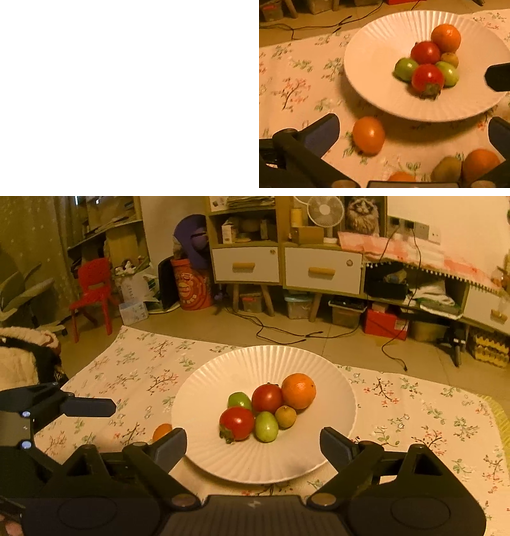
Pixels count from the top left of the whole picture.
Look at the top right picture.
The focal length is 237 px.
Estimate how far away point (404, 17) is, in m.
0.359
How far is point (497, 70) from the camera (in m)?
0.145
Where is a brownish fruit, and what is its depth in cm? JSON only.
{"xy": [447, 169], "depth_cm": 19.4}
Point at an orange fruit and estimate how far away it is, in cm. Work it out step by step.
Location: (369, 134)
Edge pixels: (351, 137), (385, 135)
Size in pixels = √((385 - 351)² + (137 - 135)²) = 34 px
Actual size ≈ 3.3 cm
Depth = focal length · actual size / size in pixels = 237 · 3.3 / 34 = 23.0 cm
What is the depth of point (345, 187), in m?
0.059
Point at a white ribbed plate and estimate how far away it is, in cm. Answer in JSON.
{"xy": [374, 65], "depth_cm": 29.4}
